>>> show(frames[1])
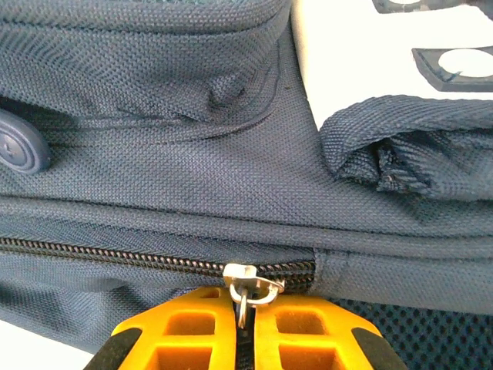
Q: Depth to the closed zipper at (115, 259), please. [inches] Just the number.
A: 3.1
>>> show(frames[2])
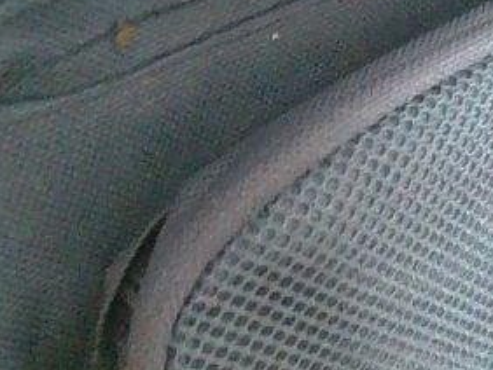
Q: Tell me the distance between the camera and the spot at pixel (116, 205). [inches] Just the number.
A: 3.4
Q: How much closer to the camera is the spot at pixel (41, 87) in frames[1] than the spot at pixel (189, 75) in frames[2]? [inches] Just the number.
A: 1.0
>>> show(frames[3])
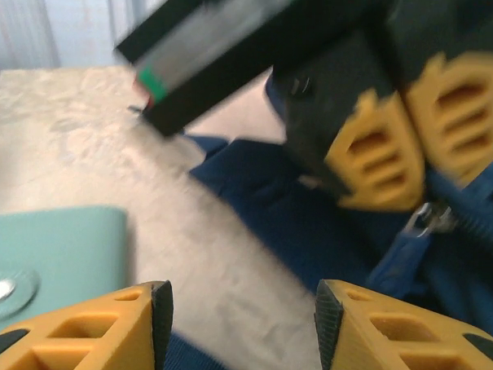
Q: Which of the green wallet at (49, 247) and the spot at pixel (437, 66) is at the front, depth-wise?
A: spot at pixel (437, 66)
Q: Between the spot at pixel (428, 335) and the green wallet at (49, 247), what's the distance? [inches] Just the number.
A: 6.4
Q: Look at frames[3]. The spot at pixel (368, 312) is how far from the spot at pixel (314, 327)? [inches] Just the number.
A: 4.0
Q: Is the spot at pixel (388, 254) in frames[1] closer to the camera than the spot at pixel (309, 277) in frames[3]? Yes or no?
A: yes
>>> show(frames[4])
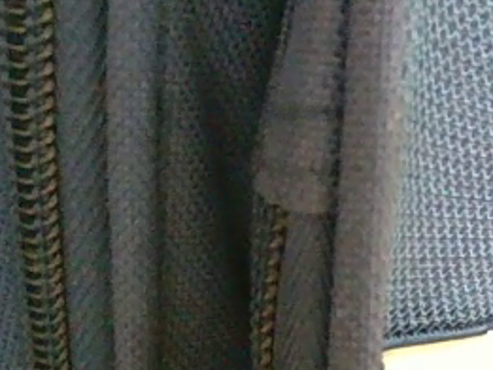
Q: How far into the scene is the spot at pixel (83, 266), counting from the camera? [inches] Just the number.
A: 3.3
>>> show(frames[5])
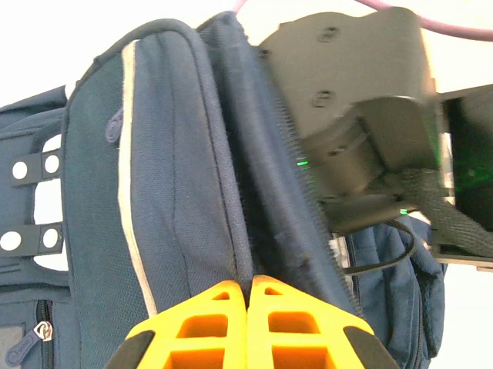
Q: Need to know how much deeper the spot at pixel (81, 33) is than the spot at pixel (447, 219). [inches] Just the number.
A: 11.6
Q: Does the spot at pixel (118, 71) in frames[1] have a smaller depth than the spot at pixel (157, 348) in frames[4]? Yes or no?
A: yes
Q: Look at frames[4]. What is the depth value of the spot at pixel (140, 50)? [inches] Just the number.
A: 2.8
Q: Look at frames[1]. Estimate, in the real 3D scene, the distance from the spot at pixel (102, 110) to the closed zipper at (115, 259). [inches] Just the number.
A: 1.5
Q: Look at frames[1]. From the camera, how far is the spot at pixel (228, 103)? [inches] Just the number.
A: 3.0
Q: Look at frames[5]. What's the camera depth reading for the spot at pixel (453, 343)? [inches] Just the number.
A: 10.7
